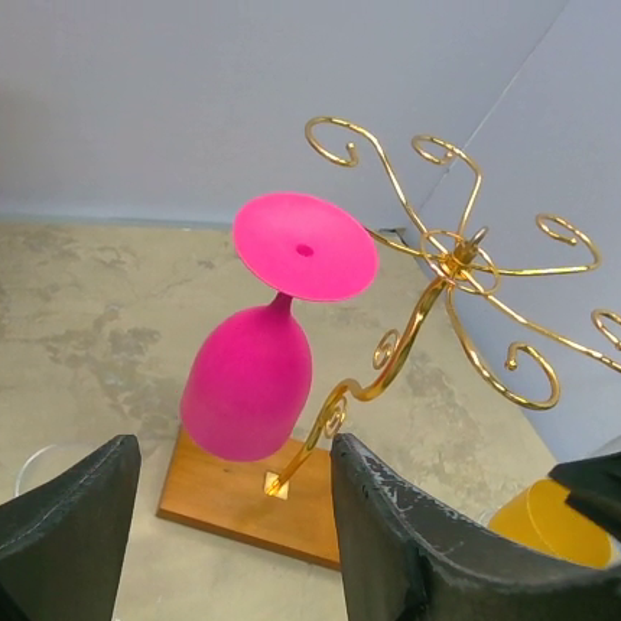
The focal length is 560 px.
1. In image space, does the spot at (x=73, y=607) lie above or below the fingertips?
below
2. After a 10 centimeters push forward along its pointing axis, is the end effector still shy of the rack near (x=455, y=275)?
yes
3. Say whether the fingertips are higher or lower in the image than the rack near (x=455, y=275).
lower
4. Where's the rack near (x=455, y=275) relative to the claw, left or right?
right
